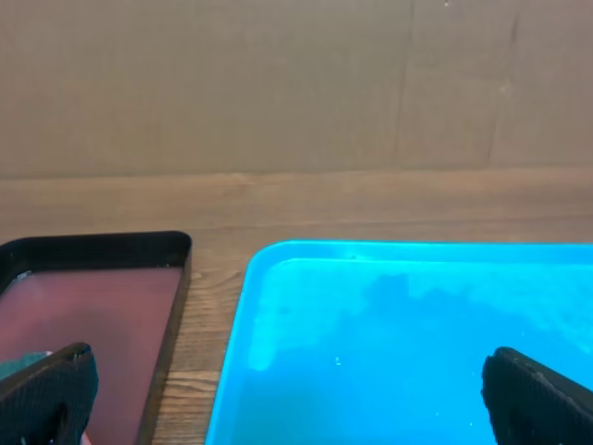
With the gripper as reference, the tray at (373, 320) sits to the right.
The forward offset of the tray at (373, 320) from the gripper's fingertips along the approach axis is 194 mm.
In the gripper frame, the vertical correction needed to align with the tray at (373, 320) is 148 mm down.
